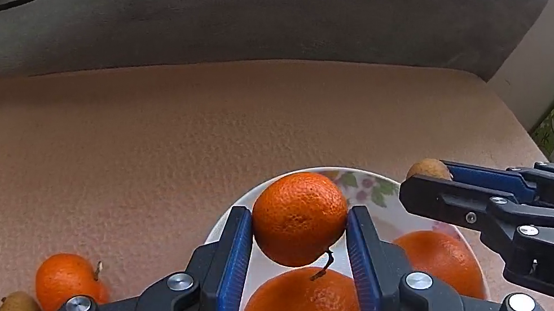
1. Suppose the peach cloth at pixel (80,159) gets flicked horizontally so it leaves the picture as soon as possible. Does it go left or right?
left
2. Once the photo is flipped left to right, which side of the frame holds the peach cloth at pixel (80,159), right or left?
right
